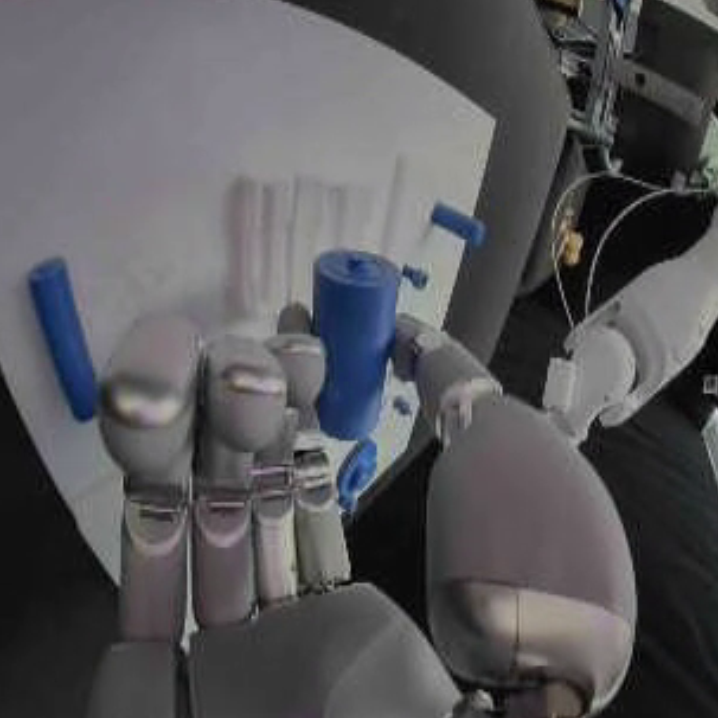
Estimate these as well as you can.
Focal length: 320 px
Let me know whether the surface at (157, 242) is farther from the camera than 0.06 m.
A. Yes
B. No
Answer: A
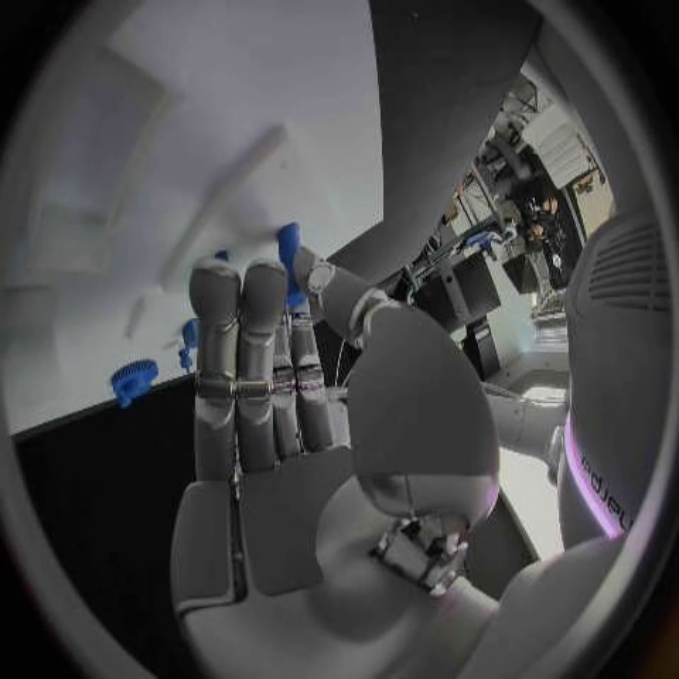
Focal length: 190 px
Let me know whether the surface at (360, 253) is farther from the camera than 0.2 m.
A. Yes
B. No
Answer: A
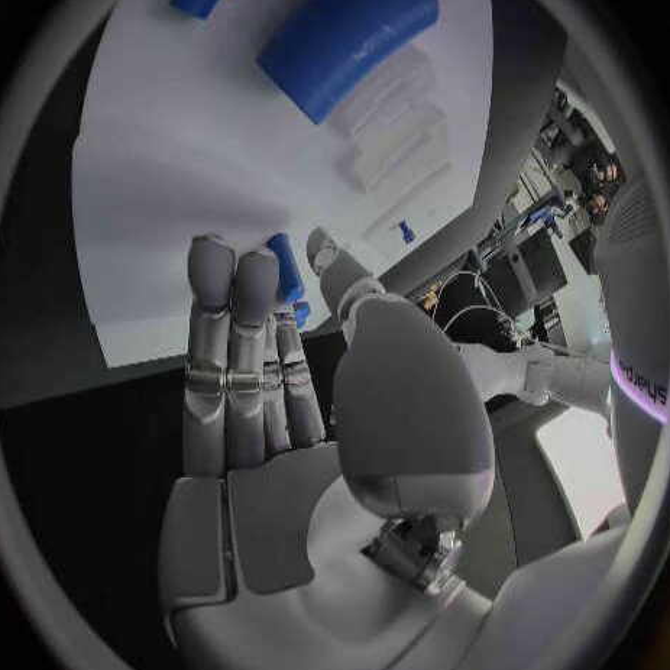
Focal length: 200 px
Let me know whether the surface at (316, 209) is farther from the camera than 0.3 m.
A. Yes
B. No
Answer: B
